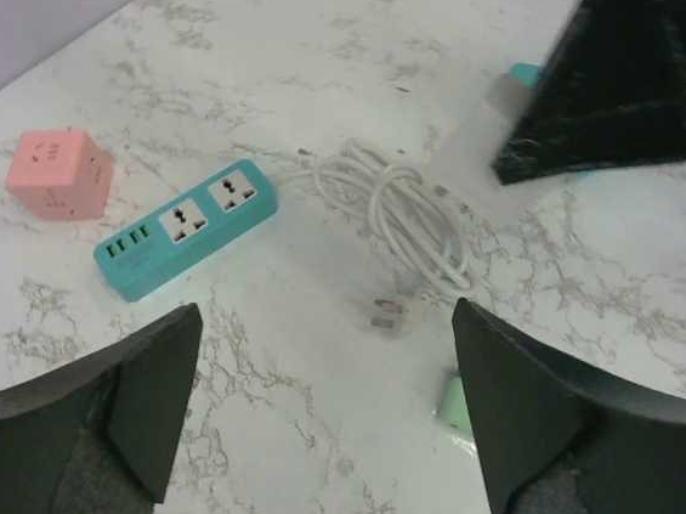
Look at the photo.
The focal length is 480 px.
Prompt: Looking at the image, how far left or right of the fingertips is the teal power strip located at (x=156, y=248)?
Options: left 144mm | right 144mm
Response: left 144mm

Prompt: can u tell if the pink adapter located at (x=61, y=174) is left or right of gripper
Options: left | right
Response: left

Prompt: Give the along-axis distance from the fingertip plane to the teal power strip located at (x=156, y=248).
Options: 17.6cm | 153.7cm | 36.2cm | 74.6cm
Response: 17.6cm

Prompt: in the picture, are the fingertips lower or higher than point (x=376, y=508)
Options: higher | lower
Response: higher

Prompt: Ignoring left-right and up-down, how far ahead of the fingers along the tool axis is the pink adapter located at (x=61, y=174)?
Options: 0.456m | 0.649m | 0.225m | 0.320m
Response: 0.225m

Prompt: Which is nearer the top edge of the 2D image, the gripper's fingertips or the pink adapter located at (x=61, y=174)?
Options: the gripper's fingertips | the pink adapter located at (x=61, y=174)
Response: the pink adapter located at (x=61, y=174)

